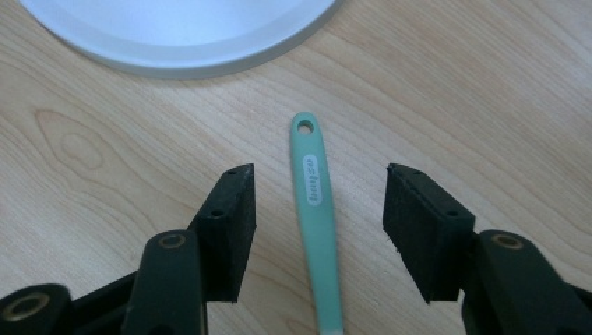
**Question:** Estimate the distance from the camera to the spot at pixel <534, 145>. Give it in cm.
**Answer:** Its depth is about 16.0 cm.

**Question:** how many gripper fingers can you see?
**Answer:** There are two gripper fingers in view.

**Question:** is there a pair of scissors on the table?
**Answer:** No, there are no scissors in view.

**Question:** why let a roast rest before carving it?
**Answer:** Resting helps the meat hold on to its juices when it's cut.

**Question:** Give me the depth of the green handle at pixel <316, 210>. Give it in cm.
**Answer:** Looks like 14.6 cm.

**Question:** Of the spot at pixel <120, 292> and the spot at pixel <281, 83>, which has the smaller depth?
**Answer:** It's the spot at pixel <120, 292>.

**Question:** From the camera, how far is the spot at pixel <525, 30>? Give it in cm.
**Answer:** Estimated at 16.8 cm.

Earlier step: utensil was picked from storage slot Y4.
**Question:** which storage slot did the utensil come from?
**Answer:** It came from slot Y4.

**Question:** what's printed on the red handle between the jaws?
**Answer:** The handle is green, not red.

